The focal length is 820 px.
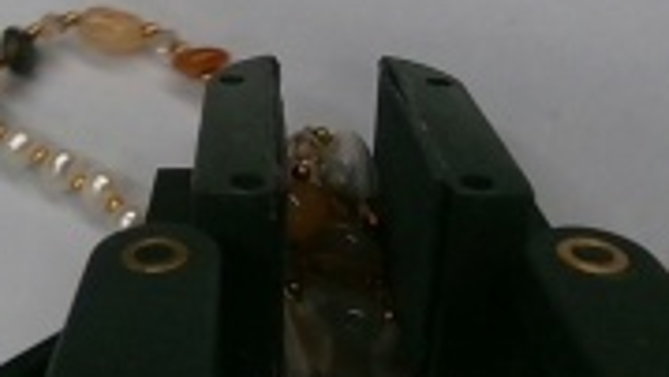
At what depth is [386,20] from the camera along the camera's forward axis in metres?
0.125

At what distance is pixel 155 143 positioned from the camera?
4.62 inches

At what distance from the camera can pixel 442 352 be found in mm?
77

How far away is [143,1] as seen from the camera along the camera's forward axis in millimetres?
126

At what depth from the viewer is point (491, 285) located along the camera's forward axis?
75 mm

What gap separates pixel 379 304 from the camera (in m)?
0.094

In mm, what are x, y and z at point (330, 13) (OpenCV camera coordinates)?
(-1, -28, 126)

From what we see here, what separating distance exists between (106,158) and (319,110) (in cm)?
3.2

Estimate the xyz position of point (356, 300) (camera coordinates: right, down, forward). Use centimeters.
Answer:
(0.2, 1.2, 9.4)

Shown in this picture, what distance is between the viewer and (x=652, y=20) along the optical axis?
0.126 meters

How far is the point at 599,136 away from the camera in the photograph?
0.119 m

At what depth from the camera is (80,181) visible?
0.378ft

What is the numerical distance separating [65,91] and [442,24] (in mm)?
59

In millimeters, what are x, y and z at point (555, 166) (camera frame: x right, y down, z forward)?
(30, -3, 117)

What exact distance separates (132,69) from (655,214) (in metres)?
0.077

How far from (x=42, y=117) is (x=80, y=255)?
0.023 m

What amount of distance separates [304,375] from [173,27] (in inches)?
2.35
